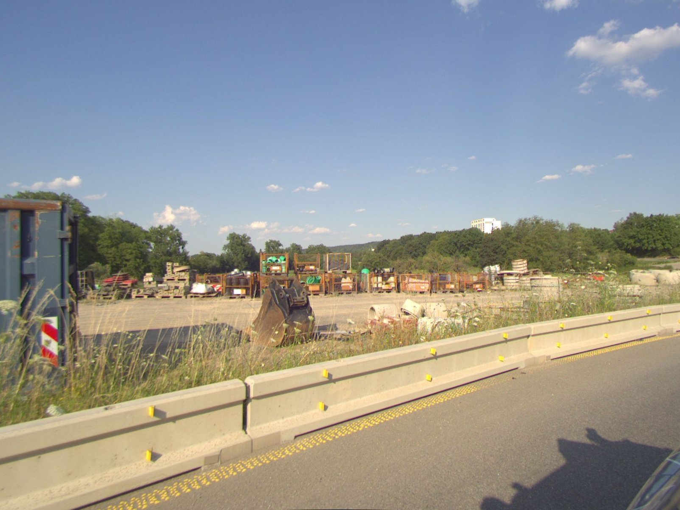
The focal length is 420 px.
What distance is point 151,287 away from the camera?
19.4 meters

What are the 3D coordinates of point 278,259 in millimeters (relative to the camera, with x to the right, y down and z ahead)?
(-2858, 178, 19561)

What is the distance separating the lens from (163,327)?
10122mm

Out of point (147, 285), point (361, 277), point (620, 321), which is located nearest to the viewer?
point (620, 321)

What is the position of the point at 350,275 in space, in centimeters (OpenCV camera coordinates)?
(51, 100, 2103)

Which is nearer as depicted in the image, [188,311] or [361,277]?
[188,311]

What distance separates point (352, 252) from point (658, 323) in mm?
14677

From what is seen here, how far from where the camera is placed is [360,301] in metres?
15.7

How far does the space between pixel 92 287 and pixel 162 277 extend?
3015 mm

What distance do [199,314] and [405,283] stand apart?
37.8ft

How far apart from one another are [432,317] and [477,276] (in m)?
14.6

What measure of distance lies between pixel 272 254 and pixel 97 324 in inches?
393

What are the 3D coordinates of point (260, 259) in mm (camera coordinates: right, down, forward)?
(-3539, 213, 18881)

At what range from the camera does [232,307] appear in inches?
569

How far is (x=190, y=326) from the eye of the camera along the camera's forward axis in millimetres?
10181

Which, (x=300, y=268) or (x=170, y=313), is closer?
(x=170, y=313)

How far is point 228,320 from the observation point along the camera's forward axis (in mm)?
11201

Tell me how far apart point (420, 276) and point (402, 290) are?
1.16m

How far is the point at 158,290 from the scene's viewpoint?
61.5 feet

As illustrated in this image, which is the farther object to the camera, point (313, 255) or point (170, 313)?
point (313, 255)

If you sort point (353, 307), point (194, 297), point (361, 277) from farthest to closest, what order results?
1. point (361, 277)
2. point (194, 297)
3. point (353, 307)

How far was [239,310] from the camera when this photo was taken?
45.1 feet

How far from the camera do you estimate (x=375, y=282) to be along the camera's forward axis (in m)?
20.5
